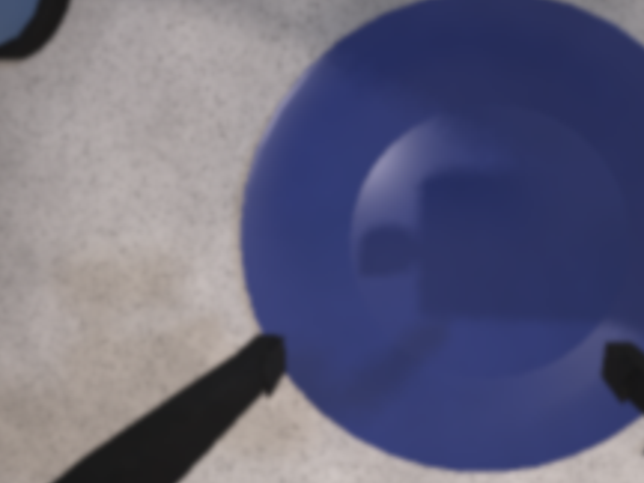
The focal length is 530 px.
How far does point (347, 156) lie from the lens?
0.27m

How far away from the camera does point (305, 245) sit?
285 mm

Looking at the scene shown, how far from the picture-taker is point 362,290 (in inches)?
11.48

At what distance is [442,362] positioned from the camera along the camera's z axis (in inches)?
11.46

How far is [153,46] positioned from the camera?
289mm

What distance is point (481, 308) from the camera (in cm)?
27.9

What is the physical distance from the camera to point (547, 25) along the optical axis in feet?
0.74
